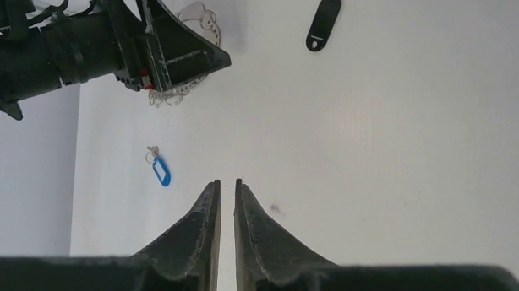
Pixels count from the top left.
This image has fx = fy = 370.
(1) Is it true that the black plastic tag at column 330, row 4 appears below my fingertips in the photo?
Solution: no
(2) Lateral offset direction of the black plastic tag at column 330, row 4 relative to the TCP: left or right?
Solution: right
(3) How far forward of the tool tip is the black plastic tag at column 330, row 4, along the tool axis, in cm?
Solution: approx. 20.7 cm
